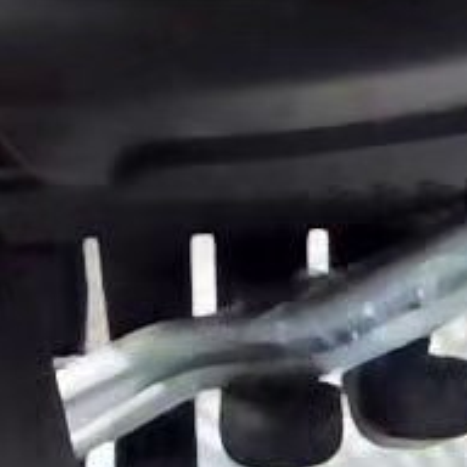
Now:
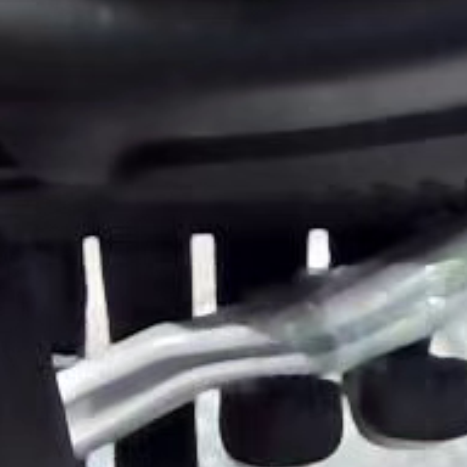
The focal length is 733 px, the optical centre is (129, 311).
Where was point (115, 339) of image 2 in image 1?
moved
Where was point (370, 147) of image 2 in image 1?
on the gripper
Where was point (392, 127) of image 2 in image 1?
on the gripper
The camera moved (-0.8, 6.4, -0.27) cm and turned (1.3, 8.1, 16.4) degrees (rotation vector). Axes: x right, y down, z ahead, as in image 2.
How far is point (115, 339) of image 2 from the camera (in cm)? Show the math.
Match in image 1: it moved, so can't triangulate
Estimated depth ~ 11.0 cm
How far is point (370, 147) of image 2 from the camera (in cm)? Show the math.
Match in image 1: it moves with the camera, so can't triangulate
Estimated depth ~ 5.8 cm
